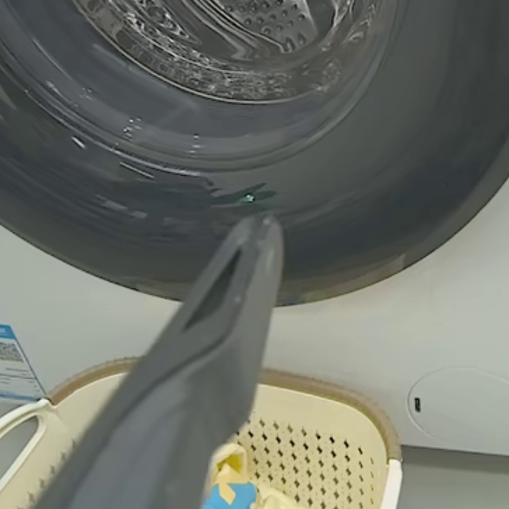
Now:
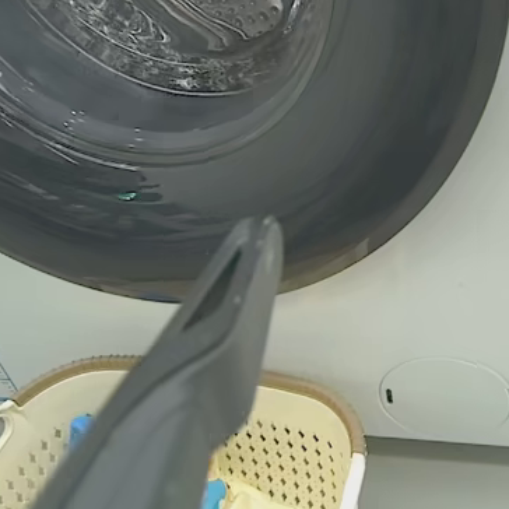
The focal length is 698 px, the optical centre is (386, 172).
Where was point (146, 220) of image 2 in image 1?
[191, 223]
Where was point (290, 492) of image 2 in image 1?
[316, 498]
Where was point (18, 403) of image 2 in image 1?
[53, 402]
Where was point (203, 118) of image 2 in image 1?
[243, 125]
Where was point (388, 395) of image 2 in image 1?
[416, 403]
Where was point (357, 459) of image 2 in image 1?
[394, 467]
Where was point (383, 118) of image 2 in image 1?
[436, 130]
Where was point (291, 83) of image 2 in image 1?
[342, 93]
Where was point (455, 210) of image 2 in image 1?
[495, 222]
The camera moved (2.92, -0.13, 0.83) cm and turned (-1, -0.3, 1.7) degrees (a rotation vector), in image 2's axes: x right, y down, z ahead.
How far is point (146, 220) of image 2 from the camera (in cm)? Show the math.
Same point in image 1: (191, 223)
Lens distortion: small
With the camera's turn undone = (191, 223) rotated by (1, 0.3, -1.7) degrees = (197, 216)
Shift in x = 197 - 146 = 51 px
Pixels from centre = 197 - 386 = -189 px
Depth = (focal length * move right - pixels from centre * move ahead) / shift = (698 * 2.92 - (-189) * 0.83) / 51 = (2038.16 - (-156.87)) / 51 = 2195.03 / 51 = 43.0 cm
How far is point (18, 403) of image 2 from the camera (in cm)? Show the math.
Same point in image 1: (53, 402)
Lens distortion: small
With the camera's turn undone = (53, 402) rotated by (1, 0.3, -1.7) degrees = (66, 398)
Shift in x = 66 - 18 = 48 px
Pixels from centre = 66 - 386 = -320 px
Depth = (focal length * move right - pixels from centre * move ahead) / shift = (698 * 2.92 - (-320) * 0.83) / 48 = (2038.16 - (-265.6)) / 48 = 2303.76 / 48 = 48.0 cm
